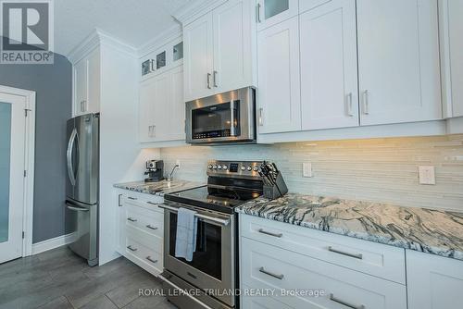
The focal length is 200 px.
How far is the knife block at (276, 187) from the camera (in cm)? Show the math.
Edges: (263, 194), (286, 185)
Actual span ≈ 20.5 cm
Span in pixels = sqrt((286 - 263)^2 + (194 - 185)^2) = 25 px
Depth = focal length * actual span / span in pixels = 200 * 20.5 / 25 = 164.0 cm
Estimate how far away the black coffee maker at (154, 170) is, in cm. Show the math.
Edges: (154, 159), (154, 181)
Actual span ≈ 31.1 cm
Span in pixels = 181 - 159 = 22 px
Depth = focal length * actual span / span in pixels = 200 * 31.1 / 22 = 282.7 cm
